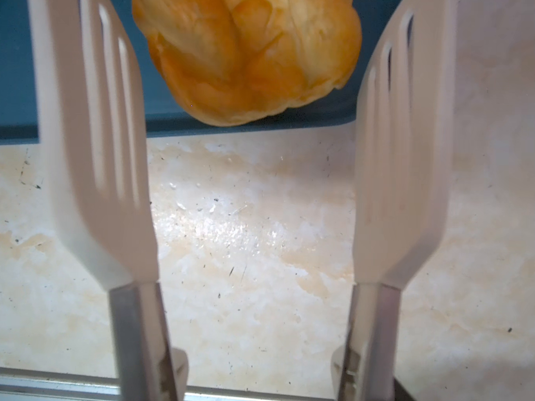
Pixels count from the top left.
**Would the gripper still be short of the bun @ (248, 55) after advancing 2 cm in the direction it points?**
yes

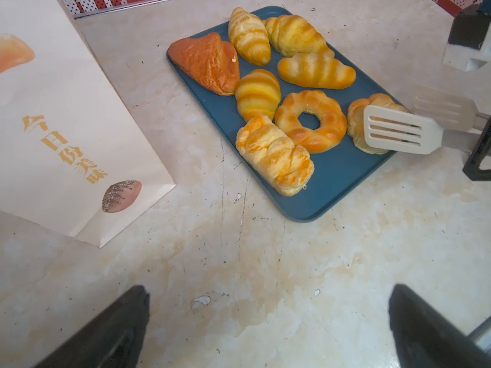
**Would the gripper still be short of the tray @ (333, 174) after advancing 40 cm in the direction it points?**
no

